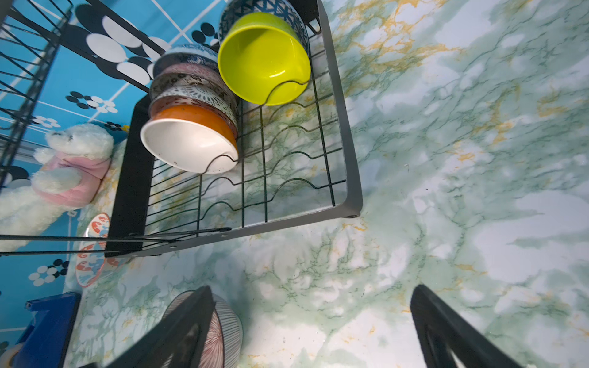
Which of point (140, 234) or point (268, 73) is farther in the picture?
point (140, 234)

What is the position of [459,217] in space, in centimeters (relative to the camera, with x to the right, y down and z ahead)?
(14.2, 3.2, 19.1)

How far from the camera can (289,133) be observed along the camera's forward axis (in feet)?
0.984

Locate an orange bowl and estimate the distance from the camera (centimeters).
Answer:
[198, 116], 24.8 centimeters

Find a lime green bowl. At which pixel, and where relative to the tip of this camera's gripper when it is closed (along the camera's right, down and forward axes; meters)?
[264, 57], offset (-0.059, -0.211, 0.192)

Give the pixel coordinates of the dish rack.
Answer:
[350, 159]

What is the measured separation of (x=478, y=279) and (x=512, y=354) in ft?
0.163

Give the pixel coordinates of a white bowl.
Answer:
[188,144]

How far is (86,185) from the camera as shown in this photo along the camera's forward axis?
528mm

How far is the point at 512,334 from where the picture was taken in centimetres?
15.8

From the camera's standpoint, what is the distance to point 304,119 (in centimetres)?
29.4

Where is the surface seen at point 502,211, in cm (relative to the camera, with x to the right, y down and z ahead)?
(17.0, 2.5, 17.8)

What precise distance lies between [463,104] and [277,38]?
228 mm

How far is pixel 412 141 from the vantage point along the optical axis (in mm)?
226

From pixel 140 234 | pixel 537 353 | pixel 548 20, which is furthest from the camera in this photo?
pixel 140 234

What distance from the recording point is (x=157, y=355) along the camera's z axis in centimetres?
6.4

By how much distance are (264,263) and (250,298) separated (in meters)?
0.045

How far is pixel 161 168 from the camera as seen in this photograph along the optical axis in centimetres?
43.1

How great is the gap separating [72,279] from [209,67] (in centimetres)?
58.6

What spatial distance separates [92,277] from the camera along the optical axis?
0.381 m

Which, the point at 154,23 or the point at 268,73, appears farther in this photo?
the point at 154,23
